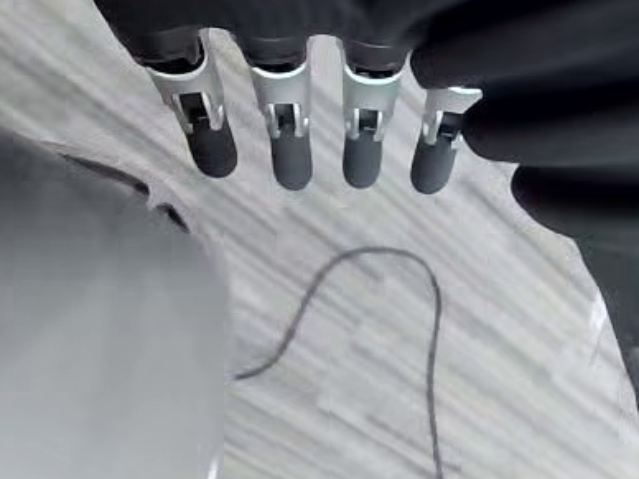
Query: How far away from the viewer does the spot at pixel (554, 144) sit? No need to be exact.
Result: 7 cm
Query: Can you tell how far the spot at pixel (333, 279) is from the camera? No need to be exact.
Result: 64 cm
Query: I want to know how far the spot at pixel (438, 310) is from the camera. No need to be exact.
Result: 71 cm
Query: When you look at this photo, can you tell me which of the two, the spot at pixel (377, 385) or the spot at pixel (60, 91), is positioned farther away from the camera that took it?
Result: The spot at pixel (377, 385)
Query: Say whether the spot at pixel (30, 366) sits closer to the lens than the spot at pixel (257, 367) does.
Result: Yes
